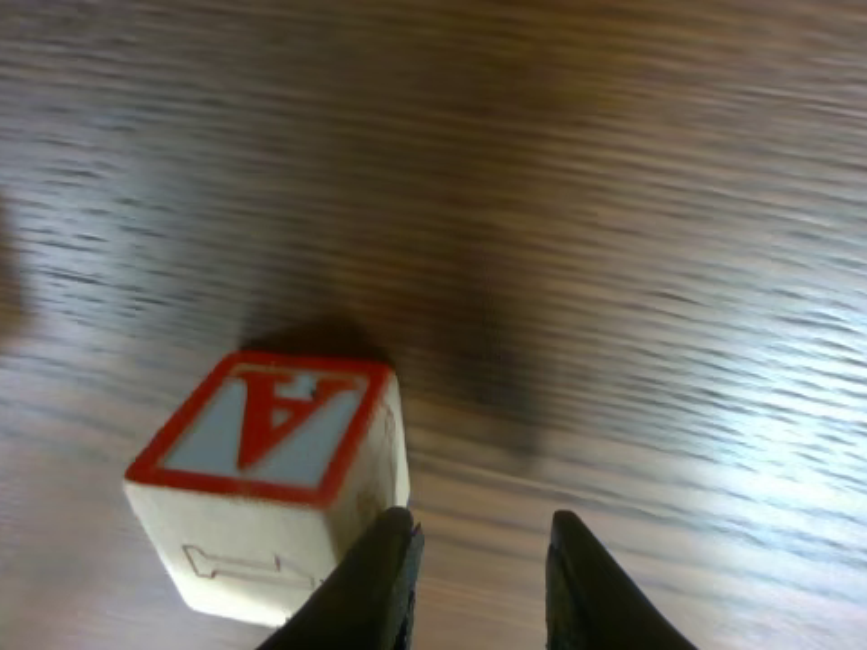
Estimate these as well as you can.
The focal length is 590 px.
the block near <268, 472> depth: 3.0 in.
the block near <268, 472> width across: 1.7 in.
